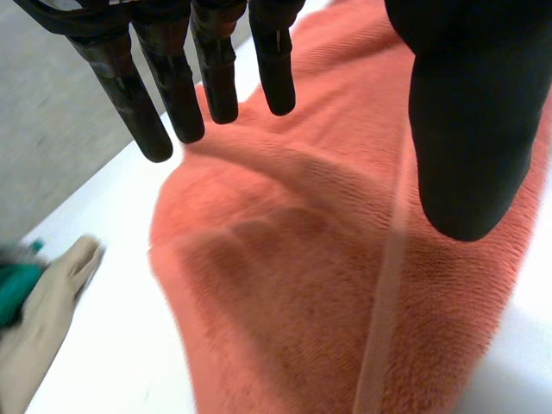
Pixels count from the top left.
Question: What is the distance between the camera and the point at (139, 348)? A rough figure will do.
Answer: 0.22 m, roughly.

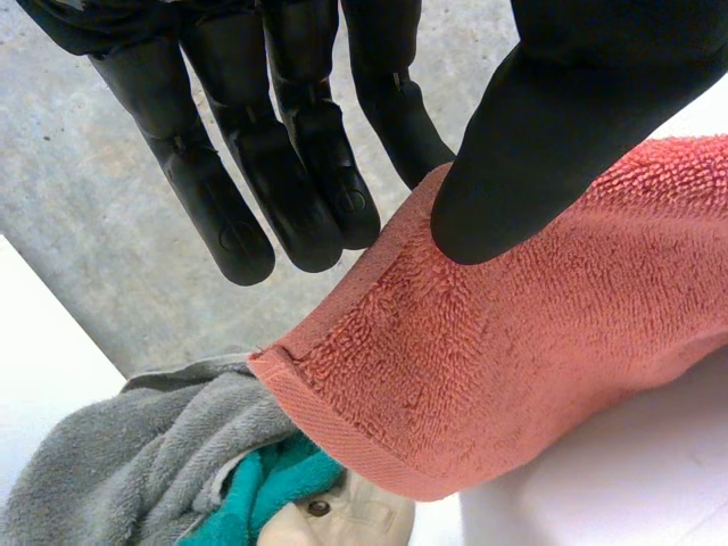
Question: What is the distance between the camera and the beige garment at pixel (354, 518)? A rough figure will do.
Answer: 0.30 m, roughly.

